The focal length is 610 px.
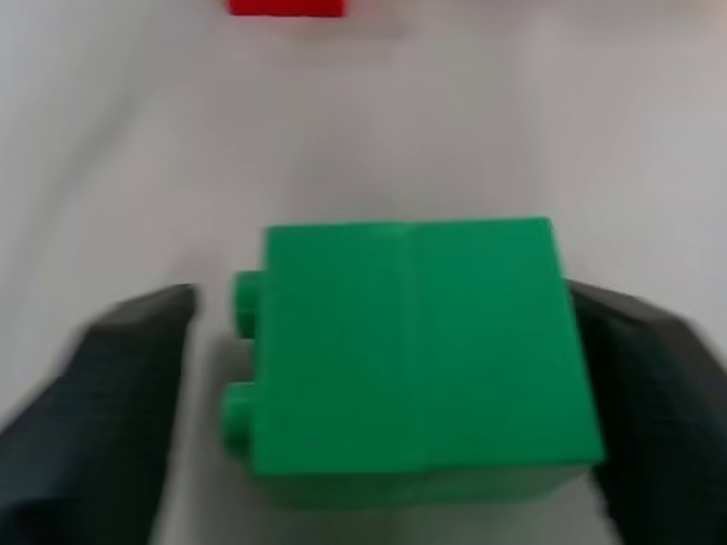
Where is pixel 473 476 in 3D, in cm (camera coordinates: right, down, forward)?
(1.3, 2.4, 7.2)

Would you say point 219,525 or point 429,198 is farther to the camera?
point 429,198

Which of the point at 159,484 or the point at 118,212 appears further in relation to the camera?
the point at 118,212

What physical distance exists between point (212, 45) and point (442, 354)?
9.8 cm

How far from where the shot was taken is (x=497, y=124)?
12.6 cm

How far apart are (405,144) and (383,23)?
0.035m

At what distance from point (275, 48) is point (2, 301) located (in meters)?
0.077

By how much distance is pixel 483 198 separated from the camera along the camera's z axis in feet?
0.383

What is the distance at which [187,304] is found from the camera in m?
0.088

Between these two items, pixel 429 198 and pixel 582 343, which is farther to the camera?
pixel 429 198

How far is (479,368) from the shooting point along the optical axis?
0.237 feet

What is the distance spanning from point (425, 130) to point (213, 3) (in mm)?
62

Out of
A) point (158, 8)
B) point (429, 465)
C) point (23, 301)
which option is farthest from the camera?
point (158, 8)

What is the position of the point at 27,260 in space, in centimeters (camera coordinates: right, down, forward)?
(-6.2, -0.2, 11.1)

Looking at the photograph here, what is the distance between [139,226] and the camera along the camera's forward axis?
11.4 cm

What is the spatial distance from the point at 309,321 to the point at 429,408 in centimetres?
1.7

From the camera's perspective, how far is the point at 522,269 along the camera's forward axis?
7.7 centimetres

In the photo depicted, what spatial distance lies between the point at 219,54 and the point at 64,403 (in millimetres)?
94

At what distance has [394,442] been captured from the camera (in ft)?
0.227

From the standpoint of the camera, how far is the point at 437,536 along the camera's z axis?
0.282ft

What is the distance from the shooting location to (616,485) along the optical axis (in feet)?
0.242

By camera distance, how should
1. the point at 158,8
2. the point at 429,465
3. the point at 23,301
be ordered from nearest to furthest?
the point at 429,465 < the point at 23,301 < the point at 158,8

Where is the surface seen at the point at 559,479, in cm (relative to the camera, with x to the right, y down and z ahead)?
(2.3, 2.5, 7.4)
